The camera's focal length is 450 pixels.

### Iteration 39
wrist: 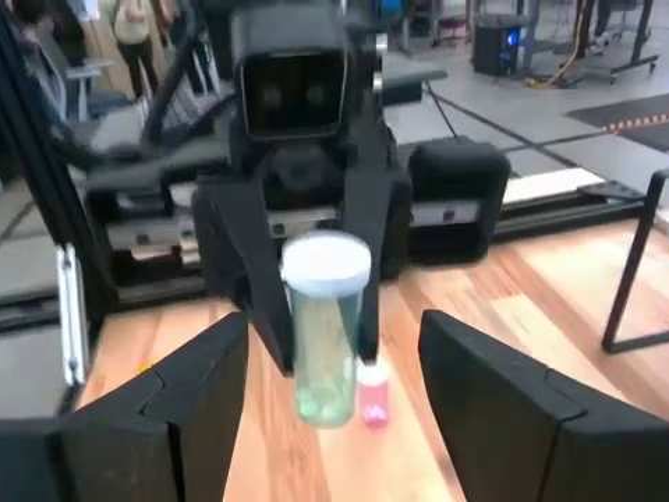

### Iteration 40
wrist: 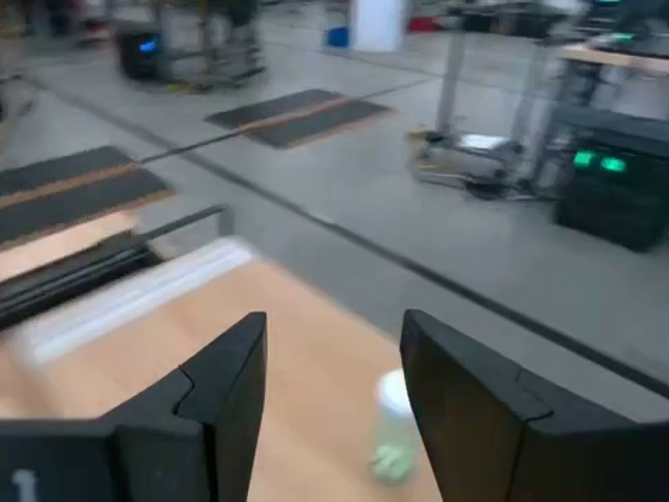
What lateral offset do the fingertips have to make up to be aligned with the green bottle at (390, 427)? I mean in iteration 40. right: 38 millimeters
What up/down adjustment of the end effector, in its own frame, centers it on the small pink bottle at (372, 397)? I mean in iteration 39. down: 194 millimeters
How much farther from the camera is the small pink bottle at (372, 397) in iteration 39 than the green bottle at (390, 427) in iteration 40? 154 millimeters
